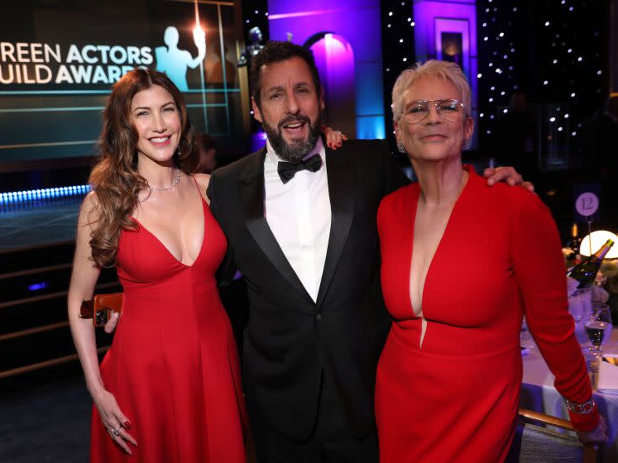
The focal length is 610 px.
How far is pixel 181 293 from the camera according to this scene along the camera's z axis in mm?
2089

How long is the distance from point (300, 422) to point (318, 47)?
9247mm

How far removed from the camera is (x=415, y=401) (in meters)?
1.67

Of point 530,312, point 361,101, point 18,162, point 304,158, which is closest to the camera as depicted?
point 530,312

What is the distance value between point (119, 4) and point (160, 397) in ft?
28.8

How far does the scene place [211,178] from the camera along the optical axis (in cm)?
217

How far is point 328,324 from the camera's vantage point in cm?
189

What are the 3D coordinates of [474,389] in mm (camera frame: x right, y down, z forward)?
(430, 411, 1599)

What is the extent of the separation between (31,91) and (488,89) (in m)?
7.78

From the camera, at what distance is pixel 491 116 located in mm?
11400

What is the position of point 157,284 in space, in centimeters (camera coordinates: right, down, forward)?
(-52, 18, 211)

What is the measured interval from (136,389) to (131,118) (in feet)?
3.03

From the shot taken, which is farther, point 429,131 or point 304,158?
point 304,158

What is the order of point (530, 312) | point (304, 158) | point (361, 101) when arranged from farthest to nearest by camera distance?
1. point (361, 101)
2. point (304, 158)
3. point (530, 312)

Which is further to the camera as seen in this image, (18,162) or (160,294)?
(18,162)

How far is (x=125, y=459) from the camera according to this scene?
6.92 feet

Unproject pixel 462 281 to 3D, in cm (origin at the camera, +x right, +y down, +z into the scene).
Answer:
(40, 13, 159)

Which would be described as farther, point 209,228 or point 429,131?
point 209,228

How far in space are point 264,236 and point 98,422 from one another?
905mm

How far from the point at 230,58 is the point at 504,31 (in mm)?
5017

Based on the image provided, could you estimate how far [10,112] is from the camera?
28.2ft

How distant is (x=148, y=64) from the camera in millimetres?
9609

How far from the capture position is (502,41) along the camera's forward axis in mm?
11223
